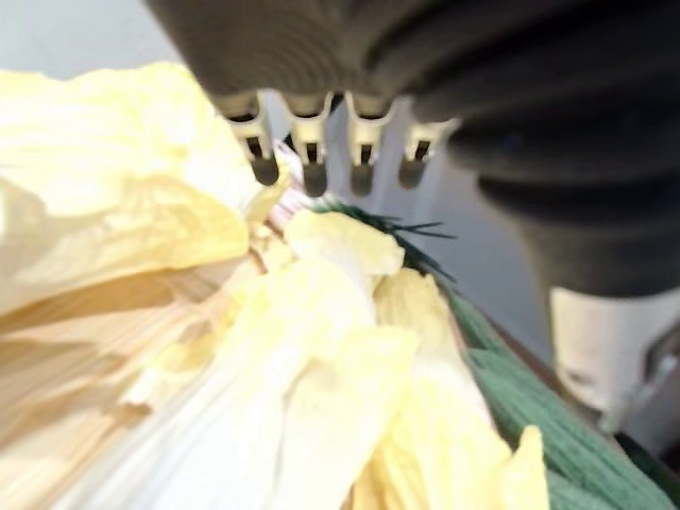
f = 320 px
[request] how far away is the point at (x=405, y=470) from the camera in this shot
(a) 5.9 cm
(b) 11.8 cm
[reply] (b)
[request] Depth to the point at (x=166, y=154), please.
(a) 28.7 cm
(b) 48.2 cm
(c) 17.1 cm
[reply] (c)
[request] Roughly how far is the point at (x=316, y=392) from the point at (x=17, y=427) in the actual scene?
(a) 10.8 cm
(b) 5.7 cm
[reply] (a)
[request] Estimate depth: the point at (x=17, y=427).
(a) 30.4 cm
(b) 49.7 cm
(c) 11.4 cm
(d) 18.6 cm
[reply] (c)
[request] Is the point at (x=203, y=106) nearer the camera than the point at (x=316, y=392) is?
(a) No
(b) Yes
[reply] (a)
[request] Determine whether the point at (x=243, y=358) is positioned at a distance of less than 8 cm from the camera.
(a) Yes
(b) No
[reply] (b)
